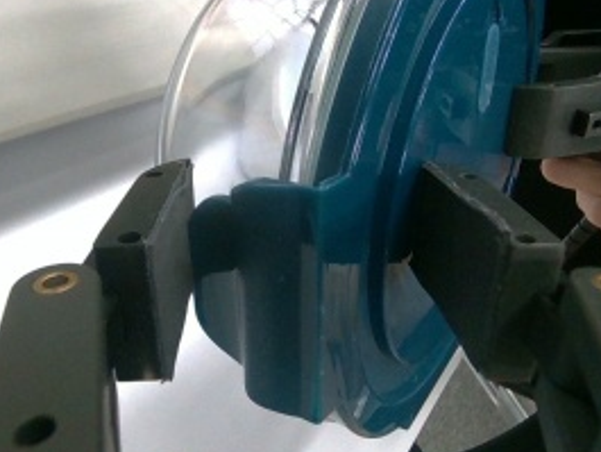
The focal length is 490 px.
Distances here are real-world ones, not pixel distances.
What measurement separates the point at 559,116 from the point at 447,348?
84 mm

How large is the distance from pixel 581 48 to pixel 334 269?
0.194 m

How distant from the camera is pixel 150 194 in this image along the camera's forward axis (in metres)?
0.094

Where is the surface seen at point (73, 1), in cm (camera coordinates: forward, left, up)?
(29.8, 14.3, 14.2)

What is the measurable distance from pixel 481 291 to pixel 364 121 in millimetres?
37

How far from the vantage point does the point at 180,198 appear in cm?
9.7

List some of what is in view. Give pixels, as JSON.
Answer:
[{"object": "clear bowl", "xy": [248, 87]}]

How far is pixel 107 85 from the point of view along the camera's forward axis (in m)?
0.292

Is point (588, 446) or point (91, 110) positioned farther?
point (91, 110)

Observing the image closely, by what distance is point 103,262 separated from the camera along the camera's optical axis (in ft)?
0.254

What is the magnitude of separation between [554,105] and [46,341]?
0.513 ft

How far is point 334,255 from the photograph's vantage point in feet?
0.313

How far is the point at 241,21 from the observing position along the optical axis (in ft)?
0.401

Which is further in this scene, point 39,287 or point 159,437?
point 159,437

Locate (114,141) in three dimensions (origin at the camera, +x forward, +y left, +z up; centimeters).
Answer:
(29.7, 11.5, 5.2)

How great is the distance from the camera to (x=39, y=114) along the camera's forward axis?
10.12 inches

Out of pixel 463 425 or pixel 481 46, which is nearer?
pixel 481 46

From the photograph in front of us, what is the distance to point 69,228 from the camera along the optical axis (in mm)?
258
